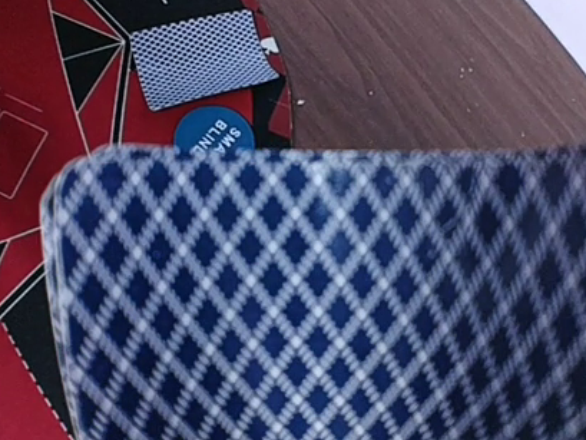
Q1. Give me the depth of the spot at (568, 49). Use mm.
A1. Around 417 mm.

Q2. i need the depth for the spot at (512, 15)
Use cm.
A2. The depth is 40 cm.

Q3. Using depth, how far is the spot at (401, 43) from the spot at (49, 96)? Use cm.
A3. Somewhere around 26 cm.

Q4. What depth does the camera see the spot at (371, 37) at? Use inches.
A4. Around 14 in.

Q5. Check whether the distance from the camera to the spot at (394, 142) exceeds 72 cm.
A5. no

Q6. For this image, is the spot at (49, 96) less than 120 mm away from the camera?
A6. no

